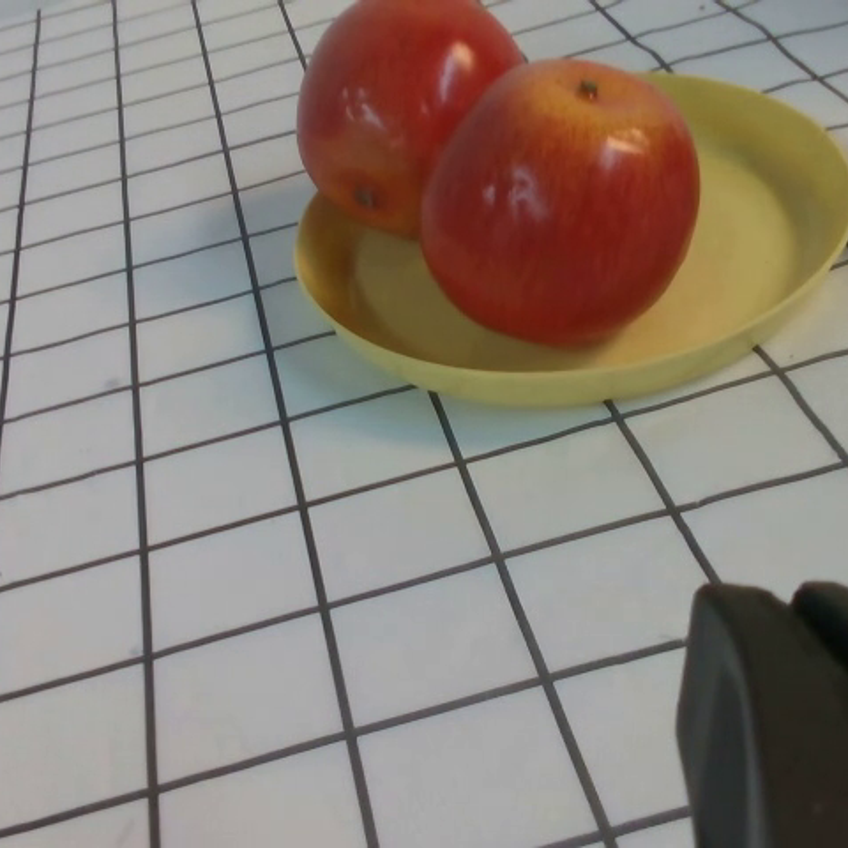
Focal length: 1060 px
(1) In terms of the image's left and right, which way does the yellow plate located at column 779, row 184 go to reach the apple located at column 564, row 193?
Solution: Left.
(2) Is the width of the apple small enough for fingers that open to 4 cm? (yes/no)
Solution: No.
